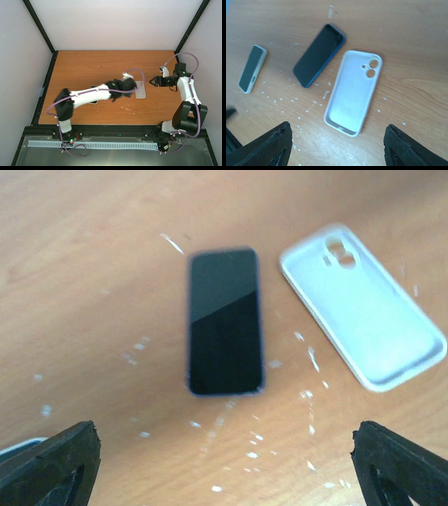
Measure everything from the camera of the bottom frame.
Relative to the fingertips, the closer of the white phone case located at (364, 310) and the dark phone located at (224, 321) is the dark phone.
